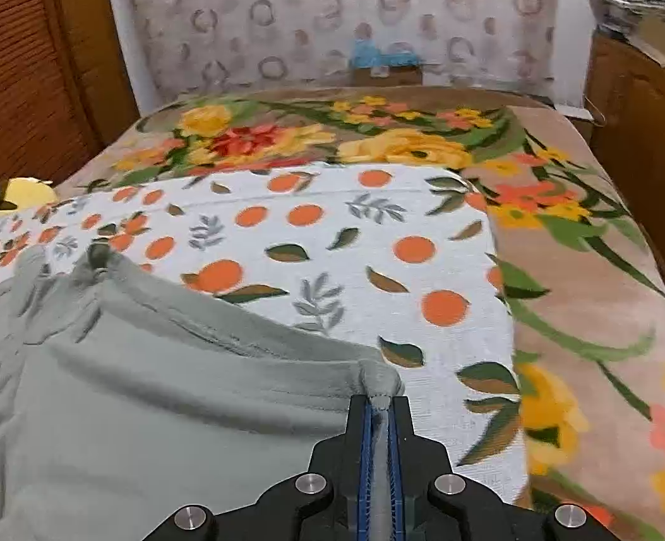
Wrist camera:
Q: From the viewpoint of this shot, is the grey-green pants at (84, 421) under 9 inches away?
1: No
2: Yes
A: 2: Yes
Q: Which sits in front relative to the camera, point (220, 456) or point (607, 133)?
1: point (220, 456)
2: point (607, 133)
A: 1: point (220, 456)
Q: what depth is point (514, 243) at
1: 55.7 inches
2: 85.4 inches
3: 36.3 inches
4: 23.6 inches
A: 4: 23.6 inches
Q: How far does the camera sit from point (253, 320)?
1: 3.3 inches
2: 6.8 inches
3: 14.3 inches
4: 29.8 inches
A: 2: 6.8 inches
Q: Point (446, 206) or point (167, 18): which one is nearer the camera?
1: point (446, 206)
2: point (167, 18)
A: 1: point (446, 206)
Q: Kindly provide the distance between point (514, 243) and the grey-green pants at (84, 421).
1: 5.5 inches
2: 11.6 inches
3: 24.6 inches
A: 3: 24.6 inches
